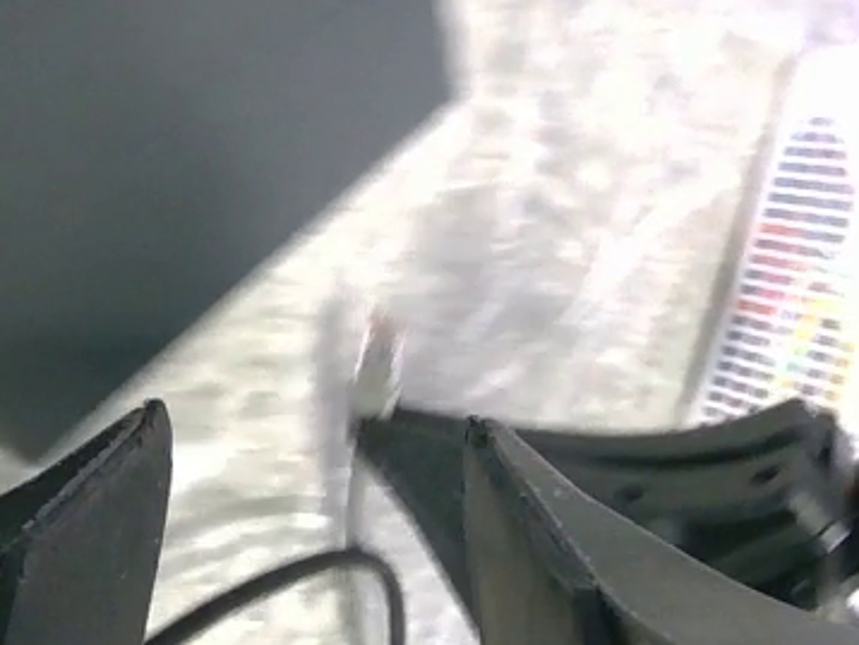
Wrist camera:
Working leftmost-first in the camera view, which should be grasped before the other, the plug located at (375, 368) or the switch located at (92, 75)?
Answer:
The switch.
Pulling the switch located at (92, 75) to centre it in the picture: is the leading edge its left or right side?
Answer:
Right.
